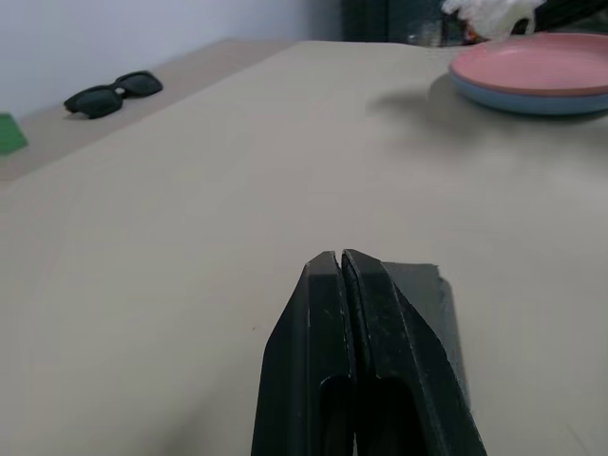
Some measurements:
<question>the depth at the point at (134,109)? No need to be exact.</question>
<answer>around 52cm</answer>
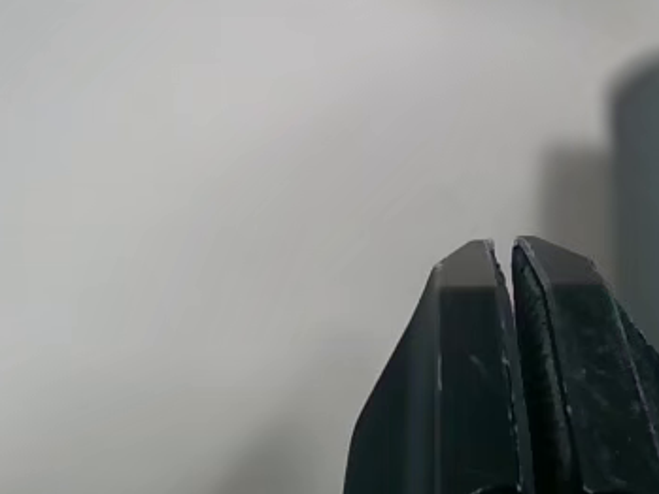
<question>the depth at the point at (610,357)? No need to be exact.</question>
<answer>around 7cm</answer>
